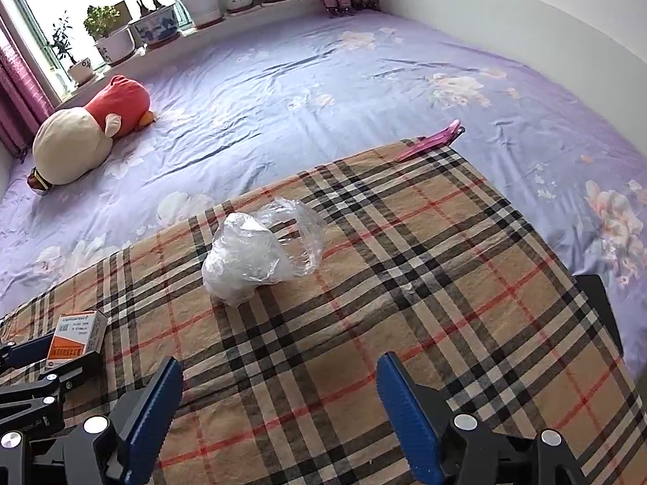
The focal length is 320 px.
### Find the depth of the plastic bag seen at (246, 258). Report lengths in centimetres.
That's 17.3 cm.

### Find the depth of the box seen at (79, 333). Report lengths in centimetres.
That's 20.9 cm.

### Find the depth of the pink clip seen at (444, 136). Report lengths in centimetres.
That's 25.4 cm.

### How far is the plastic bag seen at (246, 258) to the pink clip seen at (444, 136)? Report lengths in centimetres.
Looks like 22.5 cm.

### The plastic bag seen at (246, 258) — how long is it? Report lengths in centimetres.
I'd say 7.9 cm.

